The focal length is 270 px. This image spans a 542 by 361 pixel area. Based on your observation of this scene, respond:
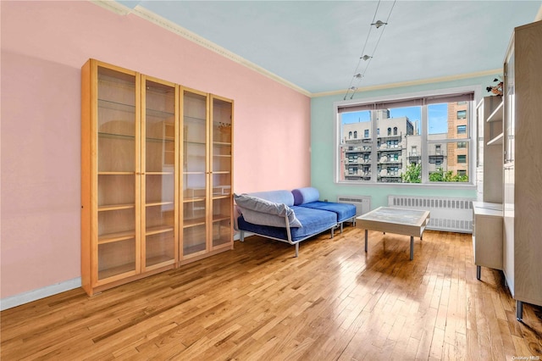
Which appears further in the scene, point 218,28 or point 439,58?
point 439,58

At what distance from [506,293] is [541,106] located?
65.7 inches

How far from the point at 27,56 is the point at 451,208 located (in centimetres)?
604

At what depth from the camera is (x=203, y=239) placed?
3416mm

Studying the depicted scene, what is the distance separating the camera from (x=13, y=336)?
1.83m

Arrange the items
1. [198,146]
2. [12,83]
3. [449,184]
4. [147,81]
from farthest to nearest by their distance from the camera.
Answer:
[449,184], [198,146], [147,81], [12,83]

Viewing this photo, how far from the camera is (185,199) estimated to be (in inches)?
126

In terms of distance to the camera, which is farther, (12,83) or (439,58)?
(439,58)

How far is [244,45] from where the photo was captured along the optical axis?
3.69 metres

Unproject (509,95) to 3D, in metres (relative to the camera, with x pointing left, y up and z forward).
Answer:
(-2.04, 0.73, 2.28)

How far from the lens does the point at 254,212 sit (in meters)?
3.71

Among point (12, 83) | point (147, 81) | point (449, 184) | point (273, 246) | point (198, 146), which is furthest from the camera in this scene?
point (449, 184)

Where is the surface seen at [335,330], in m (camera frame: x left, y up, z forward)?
(-0.46, -1.06, 1.89)

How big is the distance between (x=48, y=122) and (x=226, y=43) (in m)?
2.32

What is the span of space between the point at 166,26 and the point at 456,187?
206 inches

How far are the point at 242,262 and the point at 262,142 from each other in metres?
2.26

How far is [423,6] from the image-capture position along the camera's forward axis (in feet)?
9.07

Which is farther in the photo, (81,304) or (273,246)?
(273,246)

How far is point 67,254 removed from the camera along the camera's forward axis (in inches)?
98.4

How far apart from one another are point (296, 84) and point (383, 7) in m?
2.74

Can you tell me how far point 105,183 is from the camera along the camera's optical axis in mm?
2566

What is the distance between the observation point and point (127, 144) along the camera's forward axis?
8.88 ft

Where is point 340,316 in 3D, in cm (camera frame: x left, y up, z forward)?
(-54, -106, 207)
